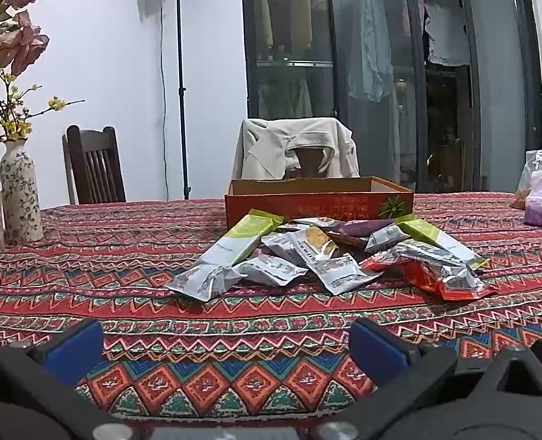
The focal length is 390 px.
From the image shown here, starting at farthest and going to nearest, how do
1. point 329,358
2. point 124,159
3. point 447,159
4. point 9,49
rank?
point 447,159 → point 124,159 → point 9,49 → point 329,358

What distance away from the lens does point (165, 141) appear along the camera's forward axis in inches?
81.16

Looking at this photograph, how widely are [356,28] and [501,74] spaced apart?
3.745 ft

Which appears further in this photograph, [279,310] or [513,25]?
[513,25]

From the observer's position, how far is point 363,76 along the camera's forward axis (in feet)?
8.69

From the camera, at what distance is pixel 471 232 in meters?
0.63

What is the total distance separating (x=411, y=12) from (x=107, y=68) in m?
2.02

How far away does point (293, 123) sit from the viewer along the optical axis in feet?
5.34

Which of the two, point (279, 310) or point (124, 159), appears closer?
point (279, 310)

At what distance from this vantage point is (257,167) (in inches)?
63.16

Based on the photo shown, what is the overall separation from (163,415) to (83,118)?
1163 mm

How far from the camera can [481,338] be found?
29.1 centimetres

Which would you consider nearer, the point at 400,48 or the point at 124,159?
the point at 124,159

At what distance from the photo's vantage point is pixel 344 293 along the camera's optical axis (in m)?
0.41

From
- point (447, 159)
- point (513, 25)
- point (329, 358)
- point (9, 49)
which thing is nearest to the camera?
point (329, 358)

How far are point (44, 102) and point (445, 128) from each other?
338.8 cm

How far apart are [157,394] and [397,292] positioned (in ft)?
0.90

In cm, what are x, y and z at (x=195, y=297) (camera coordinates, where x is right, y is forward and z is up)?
(-7.3, 36.8, -7.6)

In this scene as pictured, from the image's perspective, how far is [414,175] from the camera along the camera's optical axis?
255.5cm

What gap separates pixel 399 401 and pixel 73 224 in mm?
806

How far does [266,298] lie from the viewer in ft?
1.30

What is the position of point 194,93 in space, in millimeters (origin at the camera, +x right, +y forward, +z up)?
(-422, 2073, 718)

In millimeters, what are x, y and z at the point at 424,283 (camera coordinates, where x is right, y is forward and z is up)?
(169, 396, -68)
